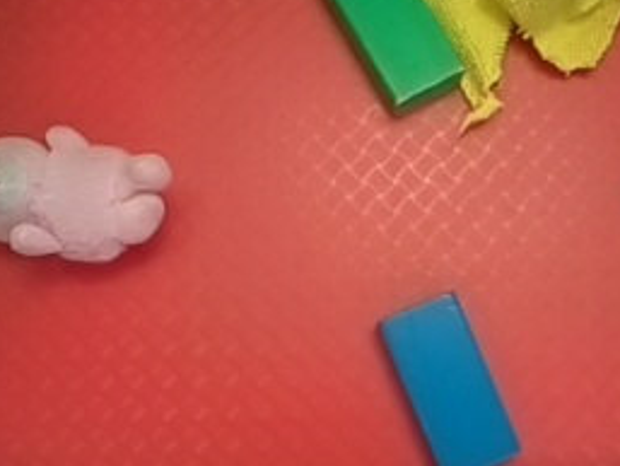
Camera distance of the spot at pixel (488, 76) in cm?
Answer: 29.1
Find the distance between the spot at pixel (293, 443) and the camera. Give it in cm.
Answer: 28.6
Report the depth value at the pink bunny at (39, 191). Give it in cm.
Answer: 27.3
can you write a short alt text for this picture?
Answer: a pale pink toy, a green block, a blue block and some yellow cloth on a red textured surface.
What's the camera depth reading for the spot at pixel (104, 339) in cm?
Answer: 29.8
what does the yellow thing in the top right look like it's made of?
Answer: woven fabric
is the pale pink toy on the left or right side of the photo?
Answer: it's on the left side, partly cut off by the edge.
